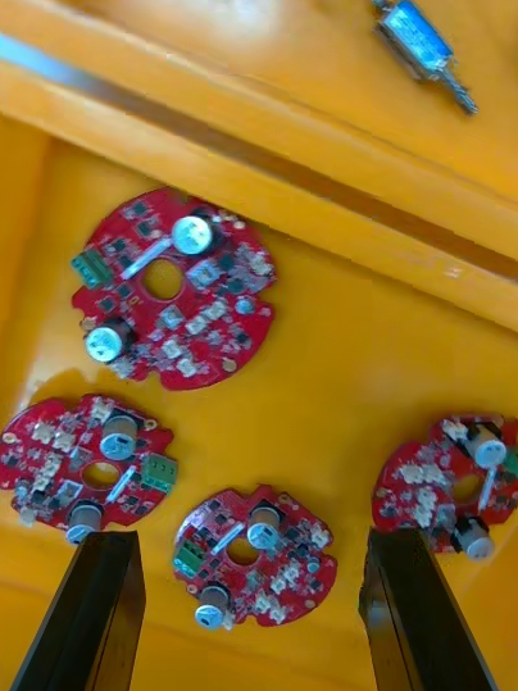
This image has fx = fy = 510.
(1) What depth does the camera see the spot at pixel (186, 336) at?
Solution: 23.1 cm.
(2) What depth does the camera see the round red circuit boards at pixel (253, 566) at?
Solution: 29.5 cm.
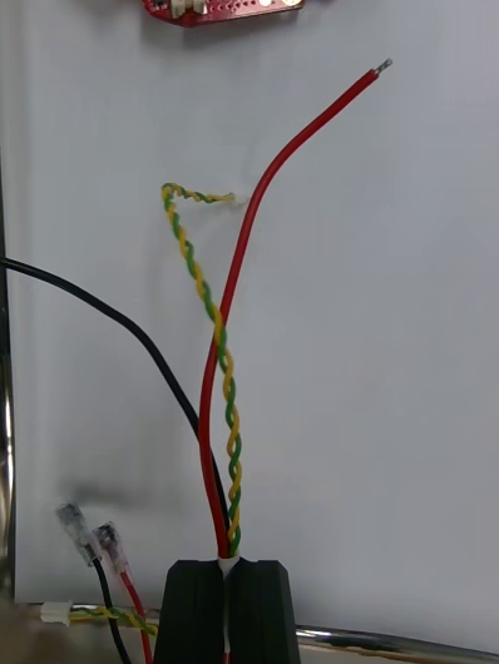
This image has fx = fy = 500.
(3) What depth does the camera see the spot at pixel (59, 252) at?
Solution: 14.8 cm.
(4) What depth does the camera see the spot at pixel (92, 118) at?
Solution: 13.8 cm.
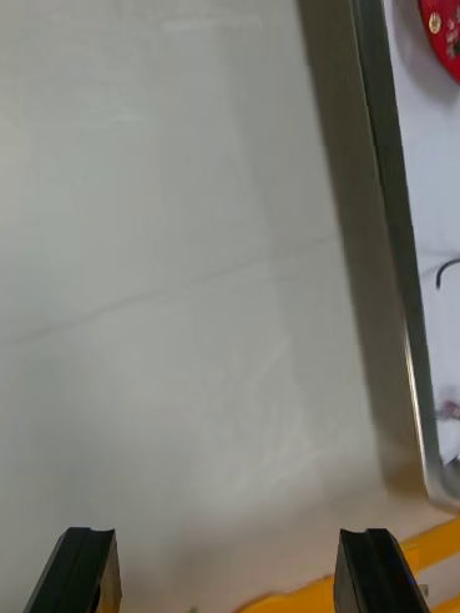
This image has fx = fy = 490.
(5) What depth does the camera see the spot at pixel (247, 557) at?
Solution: 27.0 cm.
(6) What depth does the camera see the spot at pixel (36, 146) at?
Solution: 17.4 cm.
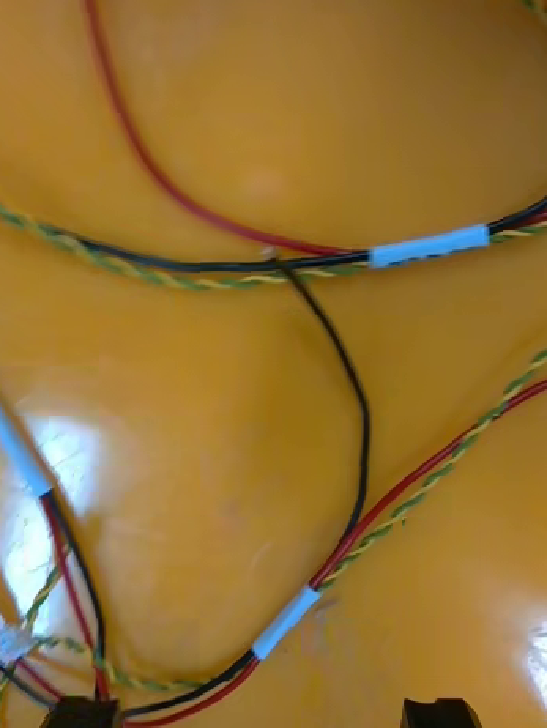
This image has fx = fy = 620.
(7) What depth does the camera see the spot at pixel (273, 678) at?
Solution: 15.6 cm.
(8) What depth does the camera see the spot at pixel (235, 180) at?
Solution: 12.9 cm.
